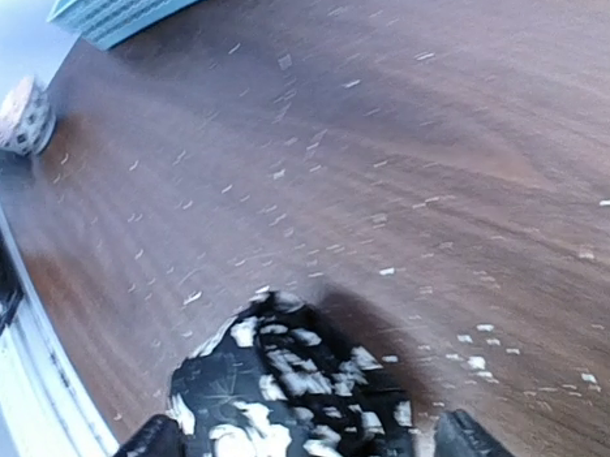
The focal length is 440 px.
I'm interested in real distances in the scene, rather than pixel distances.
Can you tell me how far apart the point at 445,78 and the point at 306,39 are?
0.110 metres

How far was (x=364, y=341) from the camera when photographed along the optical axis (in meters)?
0.205

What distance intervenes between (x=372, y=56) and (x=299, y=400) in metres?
0.199

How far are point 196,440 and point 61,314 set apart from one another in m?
0.248

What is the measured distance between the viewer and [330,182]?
0.242 metres

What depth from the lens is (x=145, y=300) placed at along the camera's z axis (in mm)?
292

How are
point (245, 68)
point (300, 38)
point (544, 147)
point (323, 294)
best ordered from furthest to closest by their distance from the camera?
point (245, 68) → point (300, 38) → point (323, 294) → point (544, 147)

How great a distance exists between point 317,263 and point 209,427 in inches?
4.04

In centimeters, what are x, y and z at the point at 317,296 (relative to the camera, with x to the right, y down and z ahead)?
(0.6, 3.5, 22.6)

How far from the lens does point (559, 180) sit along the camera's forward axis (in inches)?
6.97

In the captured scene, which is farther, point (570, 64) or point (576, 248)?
point (570, 64)

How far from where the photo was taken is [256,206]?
0.264 metres

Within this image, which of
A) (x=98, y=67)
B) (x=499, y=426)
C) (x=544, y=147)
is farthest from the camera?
(x=98, y=67)

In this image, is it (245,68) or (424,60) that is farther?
(245,68)

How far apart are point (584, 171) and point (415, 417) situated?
13.4cm

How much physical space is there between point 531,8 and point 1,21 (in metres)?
0.649

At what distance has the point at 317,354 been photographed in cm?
18.7

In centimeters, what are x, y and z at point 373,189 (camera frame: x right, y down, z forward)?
(3.5, -2.0, 22.7)

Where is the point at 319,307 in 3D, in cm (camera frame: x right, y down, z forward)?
(0.8, 4.0, 22.2)

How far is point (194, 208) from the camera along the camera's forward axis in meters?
0.292

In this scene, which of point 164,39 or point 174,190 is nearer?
point 174,190

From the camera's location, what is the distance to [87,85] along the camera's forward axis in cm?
45.6

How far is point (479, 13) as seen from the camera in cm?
22.2
